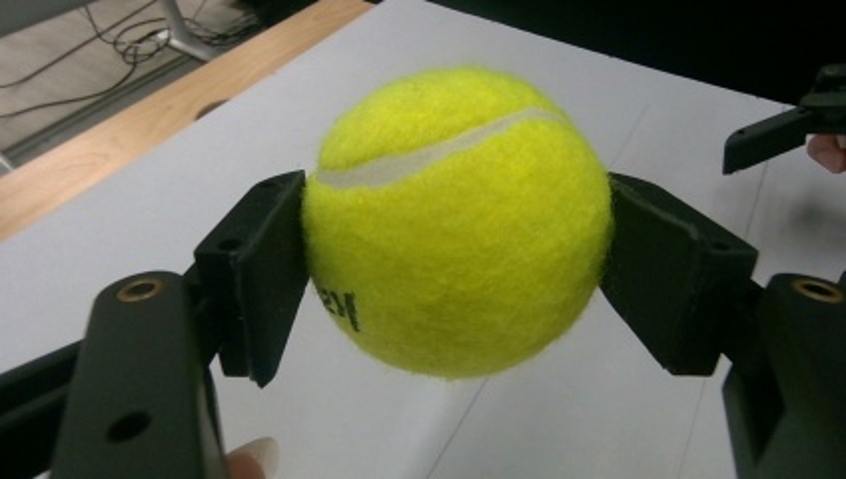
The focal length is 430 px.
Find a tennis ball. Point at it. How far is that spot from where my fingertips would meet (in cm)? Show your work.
Where the fingertips would meet: pixel (441, 220), depth ≈ 10.8 cm
Tennis ball: pixel (455, 196), depth ≈ 8.0 cm
Forward = object depth − fingertip depth = 8.0 − 10.8 = -2.8 cm
Right of the fingertips ≈ 0.1 cm
Down from the fingertips ≈ -0.3 cm
Total distance = √(forward² + right² + down²) = √((-2.8)² + 0.1² + (-0.3)²) = 2.8 cm
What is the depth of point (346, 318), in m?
0.098
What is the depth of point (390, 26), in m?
0.452
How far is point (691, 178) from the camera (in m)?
0.308
